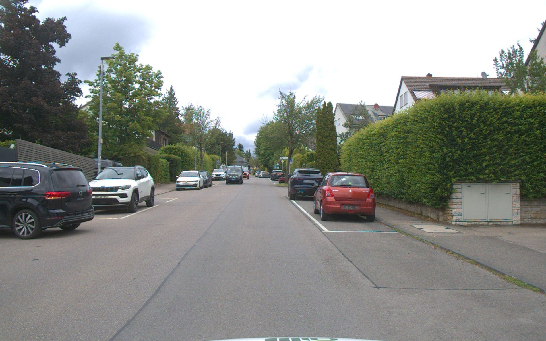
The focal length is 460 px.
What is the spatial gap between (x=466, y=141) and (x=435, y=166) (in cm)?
112

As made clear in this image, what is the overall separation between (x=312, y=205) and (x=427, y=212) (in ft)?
19.2

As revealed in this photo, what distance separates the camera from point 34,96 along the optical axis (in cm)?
2944

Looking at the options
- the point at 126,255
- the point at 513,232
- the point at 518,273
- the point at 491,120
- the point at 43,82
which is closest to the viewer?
the point at 518,273

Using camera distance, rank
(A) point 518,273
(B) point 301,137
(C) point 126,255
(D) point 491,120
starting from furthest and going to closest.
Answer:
(B) point 301,137 → (D) point 491,120 → (C) point 126,255 → (A) point 518,273

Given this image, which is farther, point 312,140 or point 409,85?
point 409,85

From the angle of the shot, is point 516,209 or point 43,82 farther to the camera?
point 43,82

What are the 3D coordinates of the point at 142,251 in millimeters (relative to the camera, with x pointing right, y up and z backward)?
(-2551, -1511, -8671)

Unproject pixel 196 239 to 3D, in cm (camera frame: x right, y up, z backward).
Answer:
(-176, -151, -1004)

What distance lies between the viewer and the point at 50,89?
1179 inches

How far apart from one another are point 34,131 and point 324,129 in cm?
2395

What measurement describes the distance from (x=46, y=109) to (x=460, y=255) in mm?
27972

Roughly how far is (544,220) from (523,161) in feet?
6.34

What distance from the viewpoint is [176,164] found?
48289mm

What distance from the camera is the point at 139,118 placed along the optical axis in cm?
3396

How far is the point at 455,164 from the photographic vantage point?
44.3ft

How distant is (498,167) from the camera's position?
13.5m

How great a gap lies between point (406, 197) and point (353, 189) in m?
3.20

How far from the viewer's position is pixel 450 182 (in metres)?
13.0

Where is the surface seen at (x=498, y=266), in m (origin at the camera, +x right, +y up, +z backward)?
(3.53, -1.51, -7.31)

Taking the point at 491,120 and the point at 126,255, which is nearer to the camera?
the point at 126,255

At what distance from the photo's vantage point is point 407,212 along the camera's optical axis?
1635 cm

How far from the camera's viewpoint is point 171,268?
714cm
